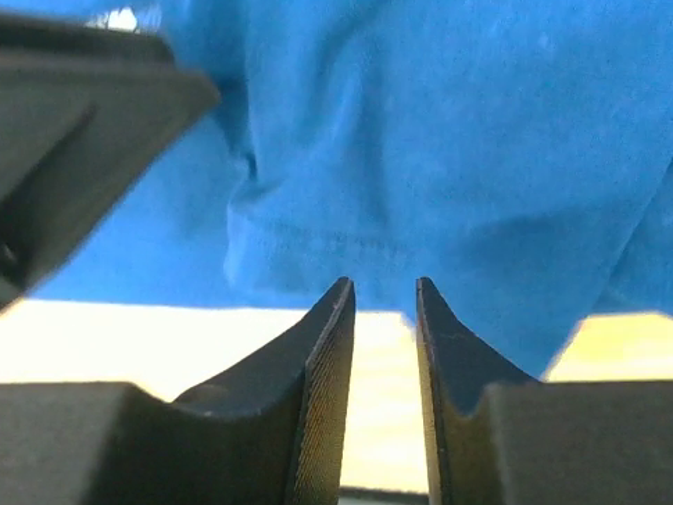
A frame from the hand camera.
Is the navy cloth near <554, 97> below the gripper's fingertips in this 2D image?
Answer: No
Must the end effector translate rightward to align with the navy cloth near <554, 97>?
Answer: Yes
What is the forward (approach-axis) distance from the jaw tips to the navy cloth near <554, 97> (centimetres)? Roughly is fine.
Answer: Approximately 5 cm
